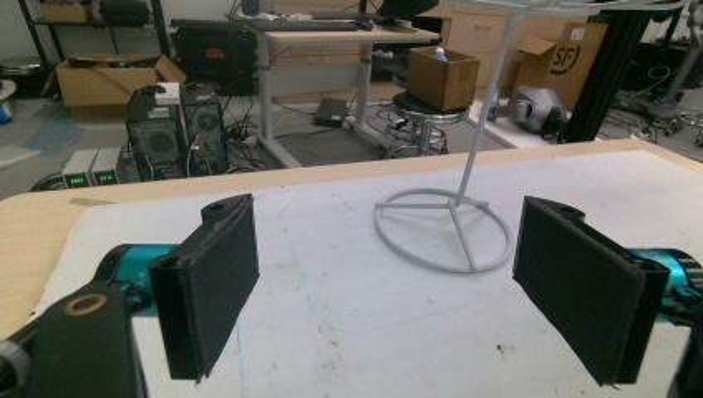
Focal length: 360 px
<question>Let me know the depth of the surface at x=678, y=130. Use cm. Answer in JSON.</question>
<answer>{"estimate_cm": 275.7}</answer>
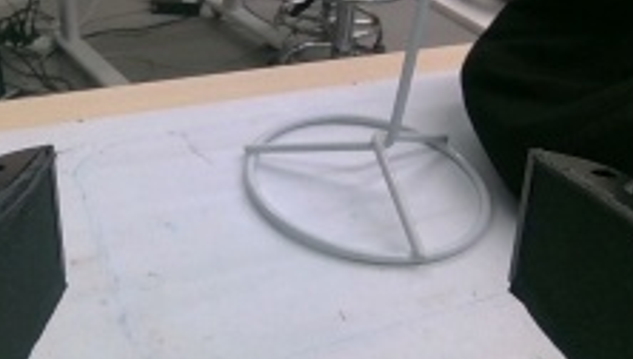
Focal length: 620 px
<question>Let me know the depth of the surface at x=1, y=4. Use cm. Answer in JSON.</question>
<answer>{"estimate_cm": 216.6}</answer>
